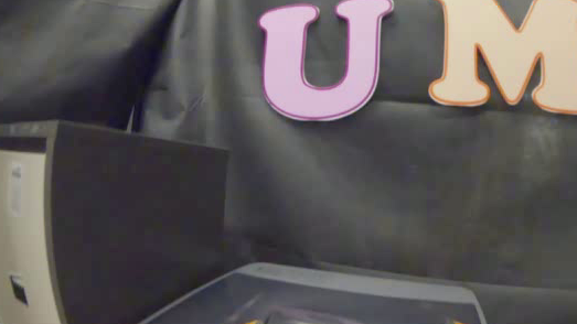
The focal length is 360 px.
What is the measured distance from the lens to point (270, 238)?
74.2cm

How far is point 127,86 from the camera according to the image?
778 millimetres

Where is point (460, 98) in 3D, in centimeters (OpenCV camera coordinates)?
(29.2, -13.2, 56.8)

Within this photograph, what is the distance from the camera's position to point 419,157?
0.616m

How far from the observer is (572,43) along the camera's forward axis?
48.4 centimetres

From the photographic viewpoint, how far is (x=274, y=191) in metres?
0.742

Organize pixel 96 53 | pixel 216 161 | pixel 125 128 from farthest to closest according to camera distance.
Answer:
pixel 125 128
pixel 96 53
pixel 216 161

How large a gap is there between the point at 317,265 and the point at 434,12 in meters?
0.611

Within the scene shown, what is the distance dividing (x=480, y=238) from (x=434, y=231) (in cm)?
8.7

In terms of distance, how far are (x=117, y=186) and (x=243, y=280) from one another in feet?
0.833

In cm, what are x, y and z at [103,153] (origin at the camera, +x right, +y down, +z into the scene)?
(-18.4, -1.2, 32.3)

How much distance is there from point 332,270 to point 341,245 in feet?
0.209

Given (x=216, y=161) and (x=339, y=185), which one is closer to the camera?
(x=216, y=161)

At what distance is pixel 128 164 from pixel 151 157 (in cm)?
3.8

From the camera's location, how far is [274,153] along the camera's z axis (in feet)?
2.447

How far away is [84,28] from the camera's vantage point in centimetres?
62.7

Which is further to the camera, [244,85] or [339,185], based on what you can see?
[244,85]

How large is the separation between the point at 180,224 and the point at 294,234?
0.311 meters

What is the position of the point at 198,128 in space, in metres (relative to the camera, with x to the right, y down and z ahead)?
(-0.210, -0.090, 0.816)

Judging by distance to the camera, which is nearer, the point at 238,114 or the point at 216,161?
the point at 216,161

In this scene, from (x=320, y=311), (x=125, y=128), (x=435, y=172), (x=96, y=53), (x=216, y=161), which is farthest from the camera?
(x=125, y=128)

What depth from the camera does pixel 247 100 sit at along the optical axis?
2.554 ft

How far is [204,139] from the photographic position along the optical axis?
81.0 cm
